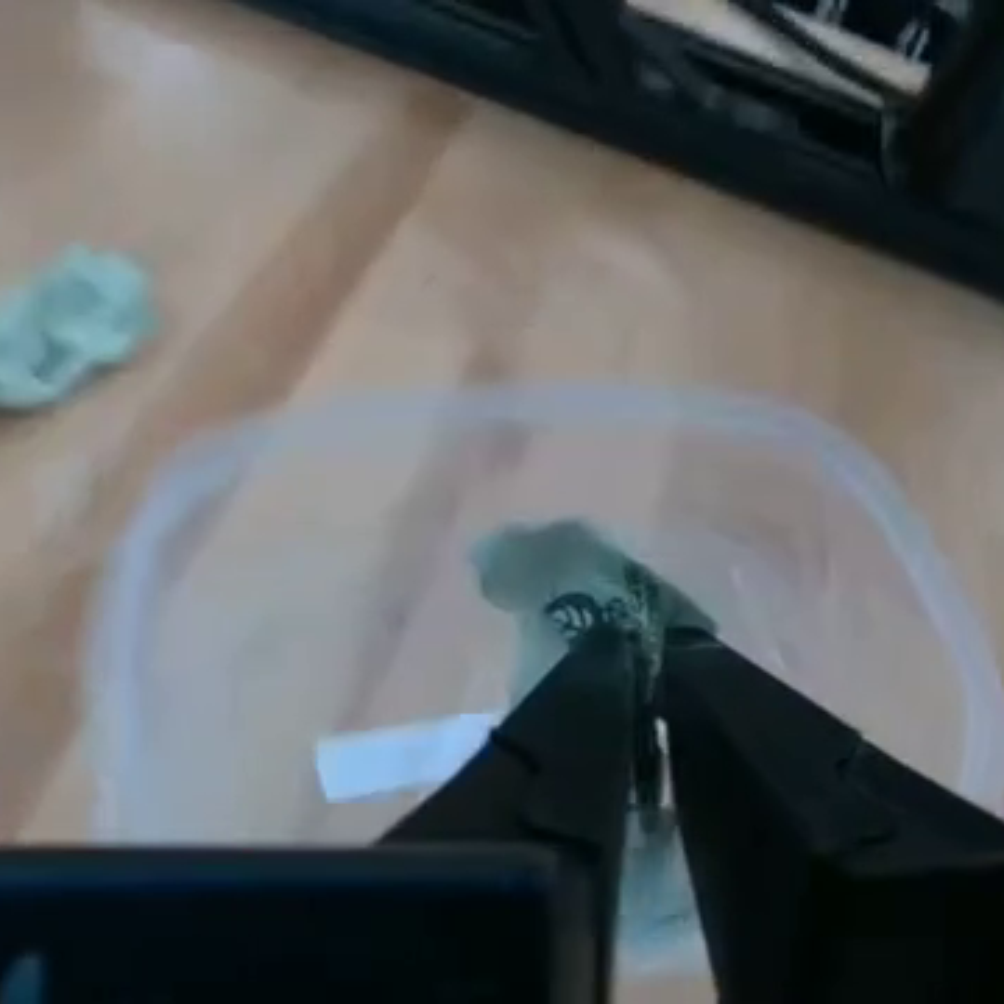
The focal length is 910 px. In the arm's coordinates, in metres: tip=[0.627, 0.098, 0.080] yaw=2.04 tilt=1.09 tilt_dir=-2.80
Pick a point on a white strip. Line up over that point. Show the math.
White strip: at (405, 754)
Going straight down, the gripper lands at: (521, 862)
Error right in the picture ~ -0.023 m
Error up in the picture ~ 0.016 m
Picture right, in the arm's axes = (cos(yaw), sin(yaw)) = (cos(2.04), sin(2.04)) = (-0.452, 0.892)
Picture up, in the arm's axes = (-sin(yaw), cos(yaw)) = (-0.892, -0.452)
Move = error right * picture right + error up * picture up = -0.023 * (-0.452, 0.892) + 0.016 * (-0.892, -0.452) = (-0.004, -0.028) m
Goal = tip + move = (0.627, 0.098) + (-0.004, -0.028) = (0.623, 0.070) m
Distance to move = sqrt((-0.004)**2 + (-0.028)**2) = 0.028 m
Lined up before the move (within 0.02 m)? 0.028 >= 0.02, so no
